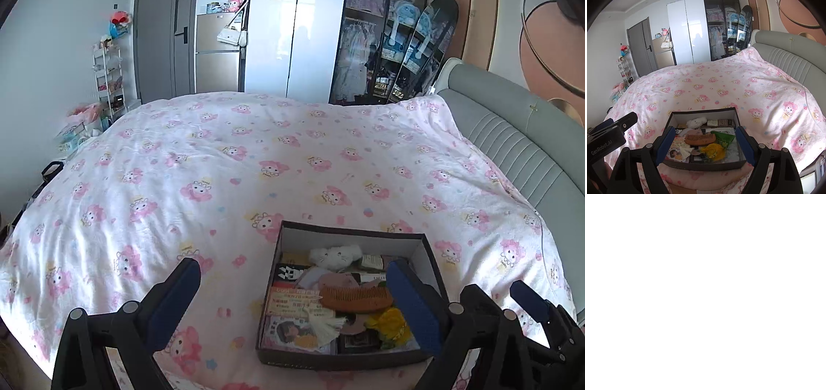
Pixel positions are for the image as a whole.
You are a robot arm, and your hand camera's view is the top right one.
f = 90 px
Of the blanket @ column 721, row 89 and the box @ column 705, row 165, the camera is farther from the blanket.
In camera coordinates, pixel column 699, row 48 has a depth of 1730 millimetres.
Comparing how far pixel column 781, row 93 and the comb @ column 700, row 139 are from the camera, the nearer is the comb @ column 700, row 139.
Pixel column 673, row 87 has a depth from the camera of 765 millimetres.
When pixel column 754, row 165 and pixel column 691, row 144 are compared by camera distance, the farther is pixel column 691, row 144.
